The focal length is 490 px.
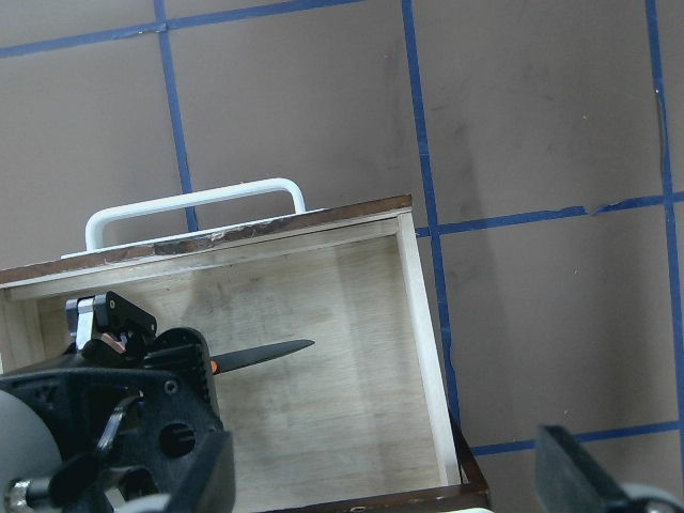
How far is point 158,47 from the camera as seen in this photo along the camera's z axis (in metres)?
0.492

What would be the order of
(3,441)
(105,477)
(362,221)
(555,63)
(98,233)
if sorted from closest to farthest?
(3,441), (105,477), (362,221), (98,233), (555,63)

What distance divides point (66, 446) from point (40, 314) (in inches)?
9.55

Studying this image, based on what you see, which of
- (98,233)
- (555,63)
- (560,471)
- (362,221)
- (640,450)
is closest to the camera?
(560,471)

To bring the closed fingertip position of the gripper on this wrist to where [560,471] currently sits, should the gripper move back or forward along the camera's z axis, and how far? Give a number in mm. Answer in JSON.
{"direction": "back", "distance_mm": 32}

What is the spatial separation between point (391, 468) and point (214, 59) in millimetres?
415

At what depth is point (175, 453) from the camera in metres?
0.212

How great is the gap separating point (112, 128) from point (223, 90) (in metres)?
0.120

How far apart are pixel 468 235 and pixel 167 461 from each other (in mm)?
373

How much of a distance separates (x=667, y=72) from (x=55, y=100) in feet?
2.020

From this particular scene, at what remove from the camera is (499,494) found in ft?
1.733

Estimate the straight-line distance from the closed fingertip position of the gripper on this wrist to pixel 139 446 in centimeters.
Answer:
11.1

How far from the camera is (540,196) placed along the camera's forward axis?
19.73 inches

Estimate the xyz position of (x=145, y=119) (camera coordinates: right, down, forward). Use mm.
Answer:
(-205, -136, 499)

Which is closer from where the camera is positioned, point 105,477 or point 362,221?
point 105,477

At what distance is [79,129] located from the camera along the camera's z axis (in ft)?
1.642

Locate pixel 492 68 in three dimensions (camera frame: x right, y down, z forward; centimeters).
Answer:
(14.3, -18.3, 49.1)

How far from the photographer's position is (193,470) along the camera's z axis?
0.394 feet

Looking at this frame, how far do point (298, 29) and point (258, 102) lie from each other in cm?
8.2

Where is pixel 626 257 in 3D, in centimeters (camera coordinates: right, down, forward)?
(28.6, 0.4, 50.6)

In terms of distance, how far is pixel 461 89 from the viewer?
493 mm

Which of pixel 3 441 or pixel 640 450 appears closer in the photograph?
pixel 3 441

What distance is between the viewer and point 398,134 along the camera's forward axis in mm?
497

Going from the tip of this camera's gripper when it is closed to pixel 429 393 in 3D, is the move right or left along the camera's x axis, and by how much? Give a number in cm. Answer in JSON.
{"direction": "right", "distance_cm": 5.0}

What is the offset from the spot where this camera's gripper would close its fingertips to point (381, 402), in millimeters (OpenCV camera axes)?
(15, 59, 235)

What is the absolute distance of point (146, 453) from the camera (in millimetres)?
207

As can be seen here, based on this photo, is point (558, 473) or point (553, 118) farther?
point (553, 118)
